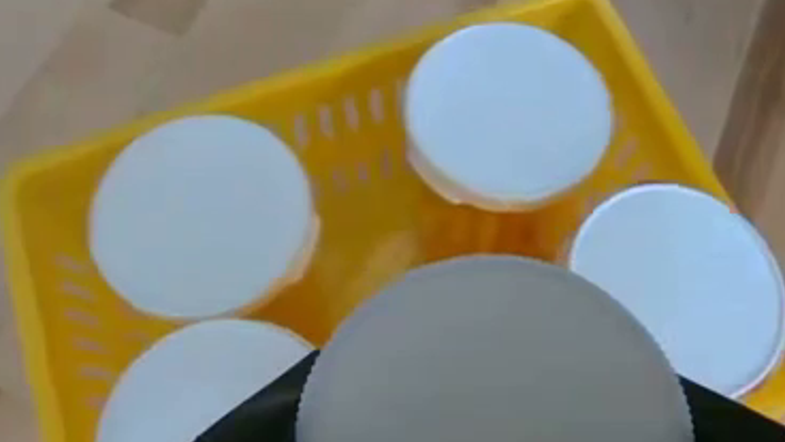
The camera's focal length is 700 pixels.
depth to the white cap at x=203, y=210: 0.14 m
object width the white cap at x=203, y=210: 0.04 m
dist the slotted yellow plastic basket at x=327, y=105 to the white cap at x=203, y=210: 0.05 m
